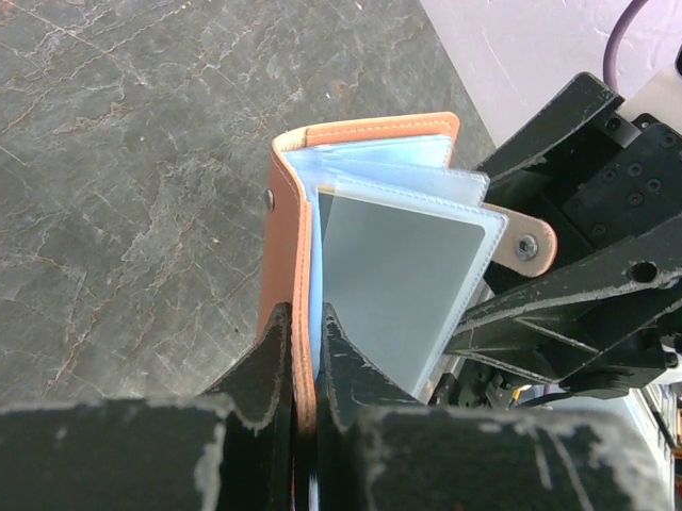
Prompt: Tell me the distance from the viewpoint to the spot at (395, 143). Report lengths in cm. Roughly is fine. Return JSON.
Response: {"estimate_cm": 16}

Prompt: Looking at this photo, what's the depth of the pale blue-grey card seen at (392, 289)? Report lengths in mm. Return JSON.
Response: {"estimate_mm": 156}

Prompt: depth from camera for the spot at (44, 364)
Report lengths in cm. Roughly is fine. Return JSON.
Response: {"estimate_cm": 21}

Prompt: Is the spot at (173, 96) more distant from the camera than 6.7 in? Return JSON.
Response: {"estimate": true}

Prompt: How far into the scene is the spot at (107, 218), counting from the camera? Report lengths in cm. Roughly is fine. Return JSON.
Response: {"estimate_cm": 24}

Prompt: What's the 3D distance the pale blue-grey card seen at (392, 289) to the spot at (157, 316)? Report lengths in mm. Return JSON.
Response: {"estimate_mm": 155}

